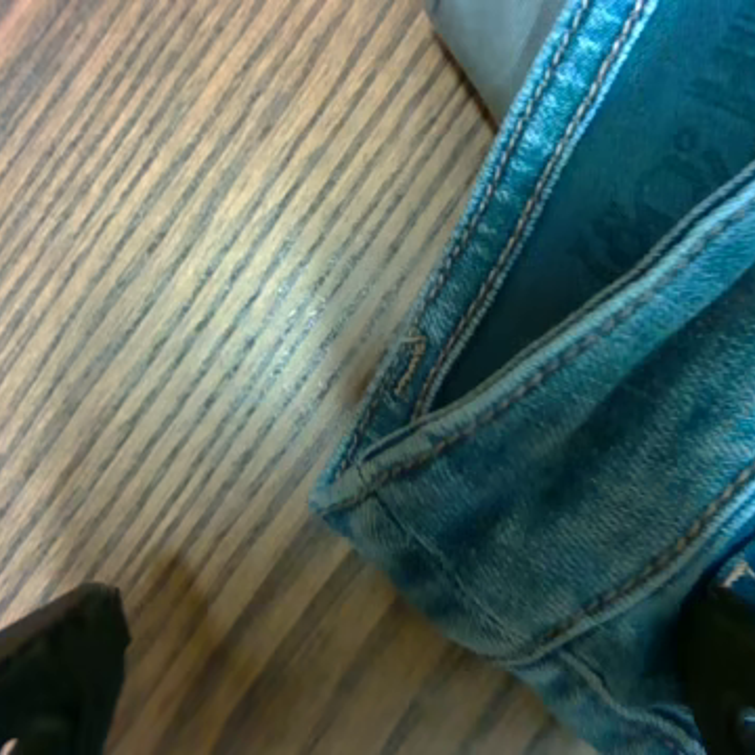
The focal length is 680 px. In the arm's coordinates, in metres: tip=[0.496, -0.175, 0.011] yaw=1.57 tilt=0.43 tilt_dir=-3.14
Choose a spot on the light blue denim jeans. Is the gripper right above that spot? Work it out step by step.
Light blue denim jeans: at (724, 420)
Spot straight below the gripper: (402, 584)
Gap right in the picture ≈ 0.036 m
Gap up in the picture ≈ 0.030 m
Picture right, in the arm's axes = (cos(yaw), sin(yaw)) = (cos(1.57), sin(1.57)) = (0.001, 1.000)
Picture up, in the arm's axes = (-sin(yaw), cos(yaw)) = (-1.000, 0.001)
Move = gap right × picture right + gap up × picture up = 0.036 × (0.001, 1.000) + 0.030 × (-1.000, 0.001) = (-0.030, 0.036) m
Goal = tip + move = (0.496, -0.175) + (-0.030, 0.036) = (0.466, -0.139) m
Distance to move = √((-0.030)² + 0.036²) = 0.047 m
Lined up (within 0.02 m)? 0.047 ≥ 0.02, so no
